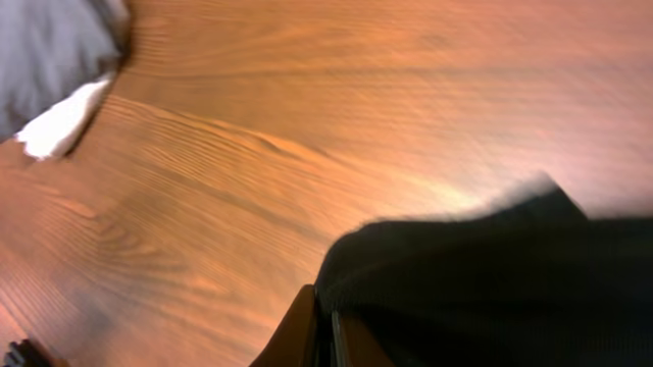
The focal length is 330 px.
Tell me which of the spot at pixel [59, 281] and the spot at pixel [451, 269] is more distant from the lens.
the spot at pixel [59, 281]
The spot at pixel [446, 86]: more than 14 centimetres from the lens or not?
yep
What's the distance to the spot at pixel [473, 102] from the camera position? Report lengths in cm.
26.2 centimetres
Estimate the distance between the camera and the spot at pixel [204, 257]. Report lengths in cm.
35.2 centimetres
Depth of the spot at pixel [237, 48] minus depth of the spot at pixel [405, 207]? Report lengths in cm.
11.2 centimetres
